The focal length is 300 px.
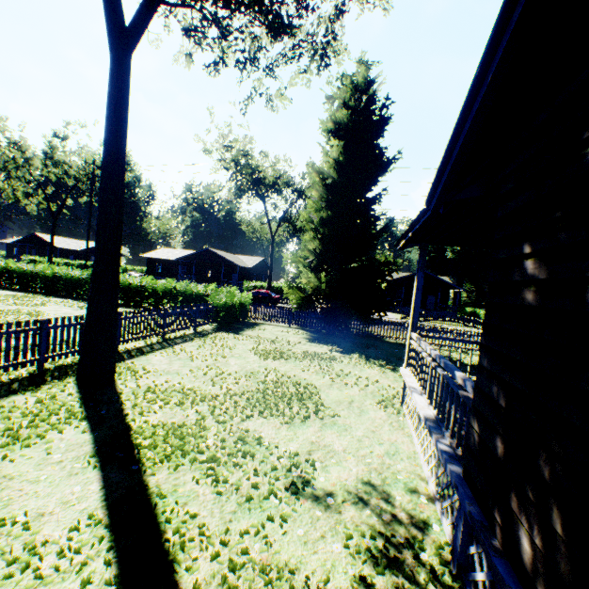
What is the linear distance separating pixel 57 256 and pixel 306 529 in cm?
7109

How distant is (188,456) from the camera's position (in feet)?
16.5

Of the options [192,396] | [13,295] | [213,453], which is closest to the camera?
[213,453]

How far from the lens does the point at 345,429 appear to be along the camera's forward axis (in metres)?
6.58

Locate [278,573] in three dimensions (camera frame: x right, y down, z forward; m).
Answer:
(-0.17, 2.96, 3.20)

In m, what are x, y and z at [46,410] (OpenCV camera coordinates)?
(-4.86, 2.28, 5.94)

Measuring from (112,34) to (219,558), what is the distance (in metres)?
10.9

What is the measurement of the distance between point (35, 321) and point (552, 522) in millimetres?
10155

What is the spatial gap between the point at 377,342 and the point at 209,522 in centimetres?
1561

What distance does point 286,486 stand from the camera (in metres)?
4.48

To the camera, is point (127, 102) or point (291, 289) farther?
point (291, 289)

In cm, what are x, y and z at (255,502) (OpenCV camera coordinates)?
(-54, 288, 417)

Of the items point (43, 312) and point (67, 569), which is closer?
point (67, 569)

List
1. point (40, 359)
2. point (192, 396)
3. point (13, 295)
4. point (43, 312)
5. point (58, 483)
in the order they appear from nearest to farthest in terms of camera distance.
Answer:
point (58, 483)
point (192, 396)
point (40, 359)
point (43, 312)
point (13, 295)

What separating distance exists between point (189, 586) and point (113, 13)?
11.5 metres

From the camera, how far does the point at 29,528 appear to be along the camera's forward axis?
339cm

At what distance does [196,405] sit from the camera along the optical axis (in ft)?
22.8

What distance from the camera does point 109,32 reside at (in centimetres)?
754

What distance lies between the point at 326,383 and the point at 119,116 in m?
9.22

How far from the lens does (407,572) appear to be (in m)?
3.28

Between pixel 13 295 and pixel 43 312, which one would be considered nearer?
pixel 43 312

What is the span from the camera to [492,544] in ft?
8.35

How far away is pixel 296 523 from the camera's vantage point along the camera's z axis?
3888mm
